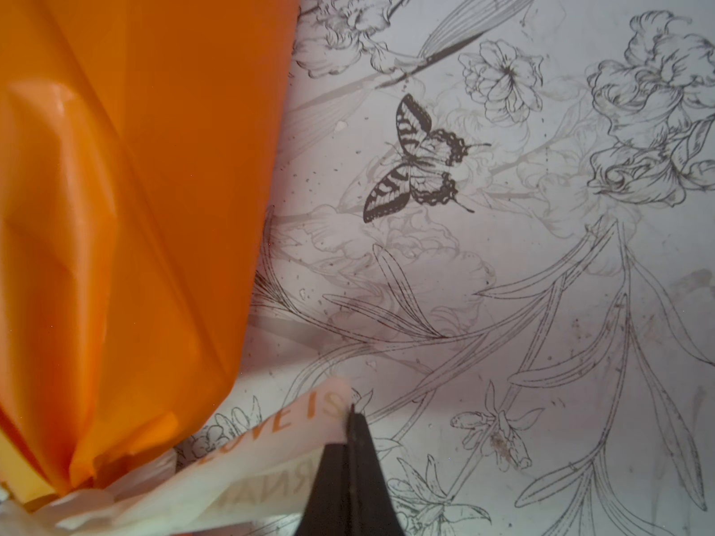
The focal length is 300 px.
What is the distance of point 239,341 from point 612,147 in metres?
0.244

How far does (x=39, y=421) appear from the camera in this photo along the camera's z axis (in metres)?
0.101

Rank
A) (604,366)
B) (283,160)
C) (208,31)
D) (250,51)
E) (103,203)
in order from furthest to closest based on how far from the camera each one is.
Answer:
(283,160) > (604,366) > (250,51) > (208,31) > (103,203)

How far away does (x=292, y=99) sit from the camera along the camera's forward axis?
8.32 inches

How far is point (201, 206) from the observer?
12.0 centimetres

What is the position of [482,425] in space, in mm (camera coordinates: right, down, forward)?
(64, 76, 160)

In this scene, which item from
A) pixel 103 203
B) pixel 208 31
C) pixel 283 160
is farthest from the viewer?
pixel 283 160

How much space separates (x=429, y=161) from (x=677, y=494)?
199 millimetres

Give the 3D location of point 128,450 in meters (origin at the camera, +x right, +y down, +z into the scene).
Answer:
(-0.091, 0.068, 0.118)

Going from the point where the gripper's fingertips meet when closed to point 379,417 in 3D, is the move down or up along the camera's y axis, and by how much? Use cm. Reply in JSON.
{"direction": "down", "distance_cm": 2.6}

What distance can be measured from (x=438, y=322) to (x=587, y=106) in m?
0.166

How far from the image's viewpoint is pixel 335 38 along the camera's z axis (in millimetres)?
222

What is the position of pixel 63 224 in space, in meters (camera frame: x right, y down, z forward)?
(-0.093, -0.013, 0.092)

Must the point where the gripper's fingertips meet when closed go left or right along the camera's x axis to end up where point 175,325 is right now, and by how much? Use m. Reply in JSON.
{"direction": "left", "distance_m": 0.066}

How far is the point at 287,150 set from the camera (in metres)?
0.202

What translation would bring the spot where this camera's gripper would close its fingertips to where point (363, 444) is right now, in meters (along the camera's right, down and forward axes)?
(0.006, -0.005, -0.015)

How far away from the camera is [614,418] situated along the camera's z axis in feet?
0.520

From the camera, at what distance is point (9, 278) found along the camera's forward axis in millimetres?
88

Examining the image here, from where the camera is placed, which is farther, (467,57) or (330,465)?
(467,57)

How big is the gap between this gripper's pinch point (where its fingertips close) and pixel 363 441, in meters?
0.017

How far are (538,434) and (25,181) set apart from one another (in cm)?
22.8

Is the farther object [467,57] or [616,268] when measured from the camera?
[467,57]

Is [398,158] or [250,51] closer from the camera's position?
[250,51]

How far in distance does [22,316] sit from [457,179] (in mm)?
207

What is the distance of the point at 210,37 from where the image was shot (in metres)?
0.118

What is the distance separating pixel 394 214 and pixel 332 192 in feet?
0.137

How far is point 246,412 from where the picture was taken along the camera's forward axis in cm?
16.5
